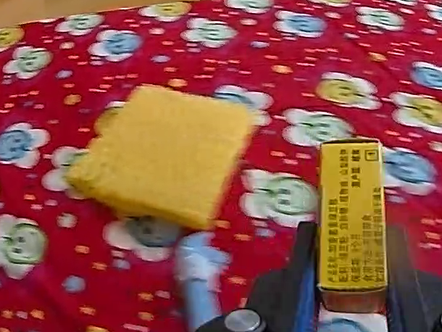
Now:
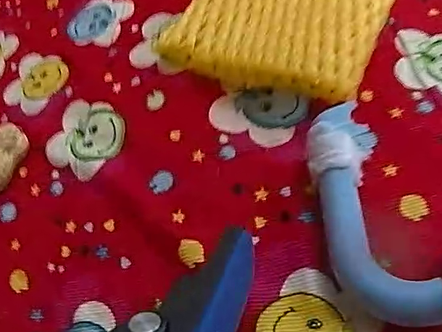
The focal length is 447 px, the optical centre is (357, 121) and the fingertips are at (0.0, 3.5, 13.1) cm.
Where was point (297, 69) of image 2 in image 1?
[169, 206]
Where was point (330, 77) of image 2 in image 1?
[192, 213]
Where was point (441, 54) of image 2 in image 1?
[281, 190]
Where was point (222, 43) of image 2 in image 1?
[116, 181]
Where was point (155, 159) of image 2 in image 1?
[68, 266]
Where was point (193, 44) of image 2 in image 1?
[94, 179]
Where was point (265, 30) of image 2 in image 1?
[148, 173]
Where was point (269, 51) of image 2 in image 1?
[150, 191]
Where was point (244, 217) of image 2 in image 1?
[132, 312]
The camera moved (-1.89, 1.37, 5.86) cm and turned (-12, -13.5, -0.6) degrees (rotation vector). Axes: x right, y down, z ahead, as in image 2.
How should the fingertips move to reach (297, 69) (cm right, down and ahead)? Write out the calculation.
Match in image 1: (169, 206)
Lens distortion: too large to triangulate
Depth by eye ≈ 14.6 cm
Right of the camera = (x − centre x) × depth ÷ focal length = (297 − 357) × 14.6 ÷ 447 = -2.0 cm
Down from the camera = (y − centre y) × depth ÷ focal length = (69 − 121) × 14.6 ÷ 447 = -1.7 cm
Offset = (right, down, depth) − fingertips = (-2.0, -1.7, 14.6) − (0.0, 3.5, 13.1) = (-2.0, -5.2, 1.5) cm
If I closed now, would that point be between the fingertips? no
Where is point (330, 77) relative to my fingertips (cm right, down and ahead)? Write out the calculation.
Match in image 1: (192, 213)
Lens distortion: too large to triangulate
Depth by eye ≈ 14.5 cm
Right of the camera = (x − centre x) × depth ÷ focal length = (330 − 357) × 14.5 ÷ 447 = -0.9 cm
Down from the camera = (y − centre y) × depth ÷ focal length = (77 − 121) × 14.5 ÷ 447 = -1.4 cm
Offset = (right, down, depth) − fingertips = (-0.9, -1.4, 14.5) − (0.0, 3.5, 13.1) = (-0.9, -4.9, 1.4) cm
If I closed now, would that point be between the fingertips? no
